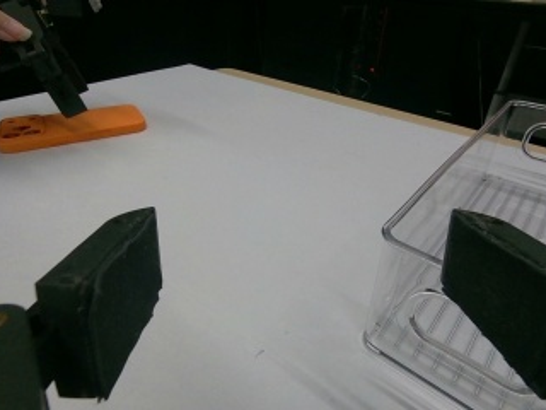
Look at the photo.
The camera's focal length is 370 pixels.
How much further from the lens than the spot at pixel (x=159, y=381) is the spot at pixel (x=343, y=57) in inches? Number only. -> 66.1
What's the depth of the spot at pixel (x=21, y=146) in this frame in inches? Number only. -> 14.8
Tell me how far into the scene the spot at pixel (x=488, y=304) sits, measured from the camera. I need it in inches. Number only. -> 3.3
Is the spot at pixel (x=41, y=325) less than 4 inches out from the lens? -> Yes
